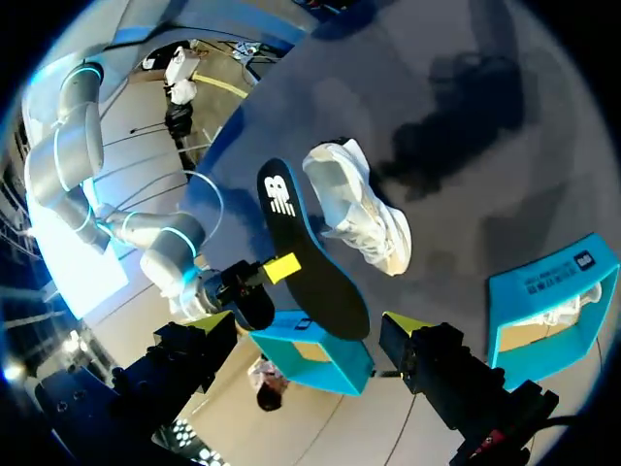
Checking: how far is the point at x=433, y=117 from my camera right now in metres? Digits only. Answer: 0.262
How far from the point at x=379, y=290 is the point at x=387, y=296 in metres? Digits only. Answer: 0.026
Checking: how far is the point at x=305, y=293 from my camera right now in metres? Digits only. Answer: 0.256
